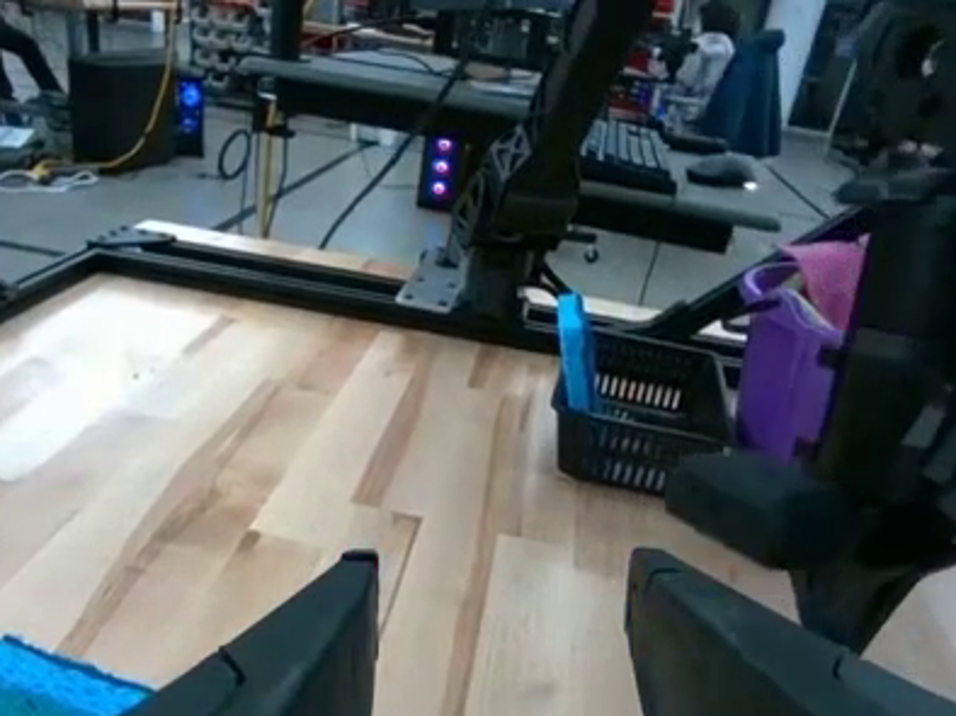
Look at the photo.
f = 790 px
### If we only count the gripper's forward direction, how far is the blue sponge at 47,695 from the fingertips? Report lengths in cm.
Estimated 10.0 centimeters.

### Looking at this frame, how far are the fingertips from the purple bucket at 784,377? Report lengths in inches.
15.7 inches away.

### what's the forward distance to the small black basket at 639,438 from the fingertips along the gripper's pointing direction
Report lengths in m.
Close to 0.358 meters.

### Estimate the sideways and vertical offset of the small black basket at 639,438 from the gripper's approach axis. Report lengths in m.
Go 0.111 meters right and 0.105 meters down.

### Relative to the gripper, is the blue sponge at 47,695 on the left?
Yes

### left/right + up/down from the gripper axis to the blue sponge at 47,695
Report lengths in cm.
It's 13.0 centimeters left and 9.8 centimeters down.

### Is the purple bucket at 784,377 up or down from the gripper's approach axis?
Shift down.

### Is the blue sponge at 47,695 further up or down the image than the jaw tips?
In the image, the blue sponge at 47,695 appears further down.

